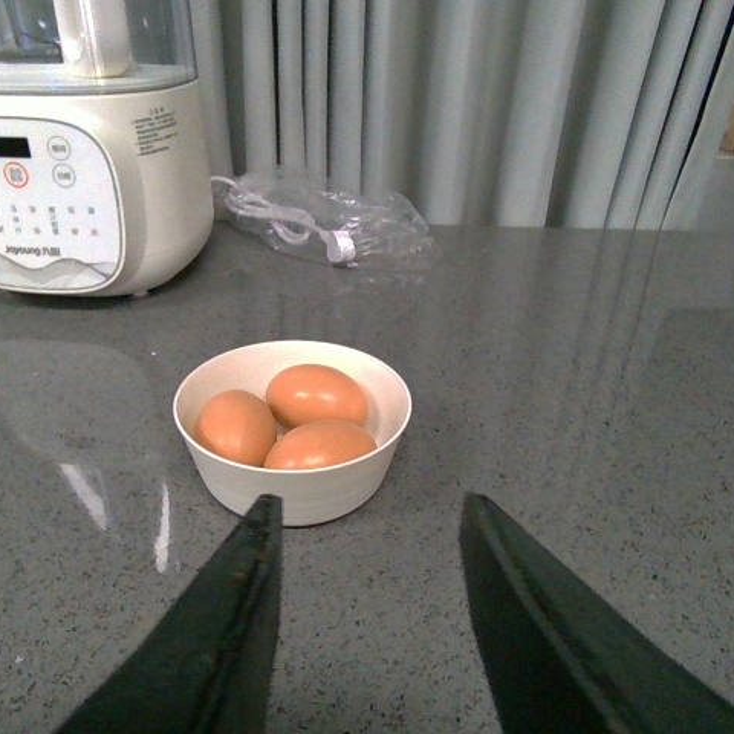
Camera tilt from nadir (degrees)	60 degrees
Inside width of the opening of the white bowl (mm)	112 mm
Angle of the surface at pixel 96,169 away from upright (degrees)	0 degrees
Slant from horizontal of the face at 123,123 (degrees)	81 degrees
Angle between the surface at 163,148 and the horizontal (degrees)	88 degrees
